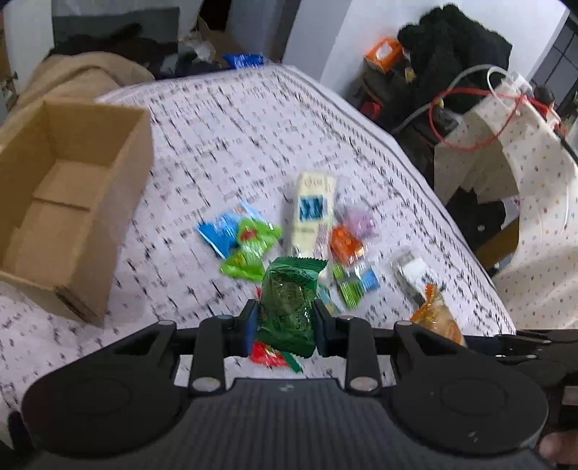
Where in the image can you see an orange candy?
[344, 244]

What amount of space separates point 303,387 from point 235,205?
10.02 inches

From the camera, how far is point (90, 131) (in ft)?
0.73

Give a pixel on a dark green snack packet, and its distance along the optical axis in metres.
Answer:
(289, 300), 0.130 metres

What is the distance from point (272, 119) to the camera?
400 millimetres

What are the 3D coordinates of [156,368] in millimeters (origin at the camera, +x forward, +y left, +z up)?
(62, 36, -35)

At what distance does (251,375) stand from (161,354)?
0.538 feet

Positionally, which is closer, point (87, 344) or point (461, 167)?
point (87, 344)

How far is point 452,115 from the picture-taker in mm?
637

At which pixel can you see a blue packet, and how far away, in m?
[218,231], 0.258 m

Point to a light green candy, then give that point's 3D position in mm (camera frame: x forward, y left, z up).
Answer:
(249, 253), at (243, 32, -11)

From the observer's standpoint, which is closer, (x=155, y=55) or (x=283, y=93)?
(x=283, y=93)

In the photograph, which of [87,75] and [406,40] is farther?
[406,40]

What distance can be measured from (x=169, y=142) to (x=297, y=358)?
1.019 ft

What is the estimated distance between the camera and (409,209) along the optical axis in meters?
0.37

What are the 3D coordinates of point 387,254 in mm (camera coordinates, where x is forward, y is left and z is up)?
(320, -128, -17)

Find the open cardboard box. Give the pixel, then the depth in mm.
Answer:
(61, 202), 221 mm

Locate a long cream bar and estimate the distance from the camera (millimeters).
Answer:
(312, 213), 265 millimeters

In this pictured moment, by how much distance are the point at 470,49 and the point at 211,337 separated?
101.4 centimetres

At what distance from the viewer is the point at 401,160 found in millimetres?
413

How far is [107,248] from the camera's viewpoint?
0.18 m

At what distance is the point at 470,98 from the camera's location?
0.55 meters

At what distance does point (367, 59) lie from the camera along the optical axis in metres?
0.79
